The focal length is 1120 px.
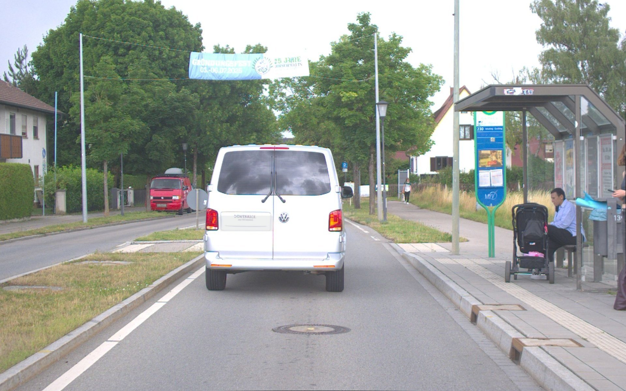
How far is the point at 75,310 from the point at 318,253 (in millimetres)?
3207

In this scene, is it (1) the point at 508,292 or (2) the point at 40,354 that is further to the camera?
(1) the point at 508,292

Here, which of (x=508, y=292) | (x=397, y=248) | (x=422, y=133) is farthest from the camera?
(x=422, y=133)

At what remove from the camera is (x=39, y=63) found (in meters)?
71.7

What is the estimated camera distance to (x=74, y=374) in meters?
8.56

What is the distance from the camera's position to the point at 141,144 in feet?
152

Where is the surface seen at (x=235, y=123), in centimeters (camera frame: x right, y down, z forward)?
(-472, -420, 6955)

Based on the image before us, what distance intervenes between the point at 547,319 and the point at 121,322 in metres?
4.31

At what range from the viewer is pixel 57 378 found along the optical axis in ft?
27.5

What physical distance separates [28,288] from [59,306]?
8.60ft

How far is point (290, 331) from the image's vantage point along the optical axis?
36.9 ft

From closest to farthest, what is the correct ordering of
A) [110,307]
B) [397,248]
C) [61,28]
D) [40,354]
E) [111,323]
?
1. [40,354]
2. [111,323]
3. [110,307]
4. [397,248]
5. [61,28]

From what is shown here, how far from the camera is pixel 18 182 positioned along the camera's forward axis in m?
40.6

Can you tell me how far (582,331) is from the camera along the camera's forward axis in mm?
10277

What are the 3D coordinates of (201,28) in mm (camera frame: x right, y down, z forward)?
(-6972, -10307, 71147)

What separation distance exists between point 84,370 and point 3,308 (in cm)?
422

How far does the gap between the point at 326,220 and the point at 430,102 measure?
138 ft

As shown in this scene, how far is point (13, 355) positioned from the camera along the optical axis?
29.1 feet

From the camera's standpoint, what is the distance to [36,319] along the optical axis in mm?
11611

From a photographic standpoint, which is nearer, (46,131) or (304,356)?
(304,356)

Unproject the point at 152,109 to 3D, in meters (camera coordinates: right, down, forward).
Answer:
(-6.57, -3.36, 46.30)

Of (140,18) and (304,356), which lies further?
(140,18)

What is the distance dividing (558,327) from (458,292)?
3.74 meters
